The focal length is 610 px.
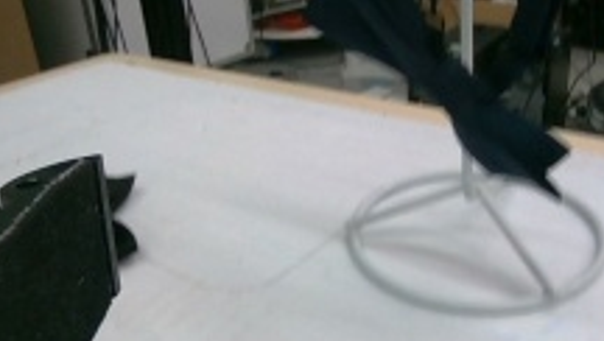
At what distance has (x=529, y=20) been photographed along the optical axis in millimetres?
208

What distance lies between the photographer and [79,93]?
623 mm

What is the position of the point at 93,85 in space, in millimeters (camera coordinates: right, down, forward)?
(-217, -90, 645)

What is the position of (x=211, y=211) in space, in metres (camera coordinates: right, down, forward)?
(-0.056, 0.025, 0.383)

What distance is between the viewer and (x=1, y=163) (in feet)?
1.58

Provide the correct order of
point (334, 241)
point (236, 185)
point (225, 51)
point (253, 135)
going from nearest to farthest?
point (334, 241) < point (236, 185) < point (253, 135) < point (225, 51)

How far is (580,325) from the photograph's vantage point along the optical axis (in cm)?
26.0

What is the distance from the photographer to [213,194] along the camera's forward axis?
0.40 metres

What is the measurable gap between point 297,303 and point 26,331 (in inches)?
9.14

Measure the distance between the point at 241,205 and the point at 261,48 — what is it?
2725 millimetres

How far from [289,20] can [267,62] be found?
0.24 meters

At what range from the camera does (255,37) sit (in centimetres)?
295.0

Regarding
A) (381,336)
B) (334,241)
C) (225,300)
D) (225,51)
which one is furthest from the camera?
(225,51)

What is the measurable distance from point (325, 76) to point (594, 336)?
8.409ft

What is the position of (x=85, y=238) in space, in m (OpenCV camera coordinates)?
(-0.029, 0.009, 0.084)

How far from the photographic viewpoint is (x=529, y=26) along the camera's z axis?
0.21 m

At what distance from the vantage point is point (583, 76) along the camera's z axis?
225.8cm

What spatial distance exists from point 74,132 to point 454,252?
1.163ft

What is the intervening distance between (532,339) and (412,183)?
0.15 m

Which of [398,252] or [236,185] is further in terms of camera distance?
[236,185]

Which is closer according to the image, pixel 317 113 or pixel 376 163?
pixel 376 163

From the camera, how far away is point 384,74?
2718 millimetres

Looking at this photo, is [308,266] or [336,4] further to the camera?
[308,266]
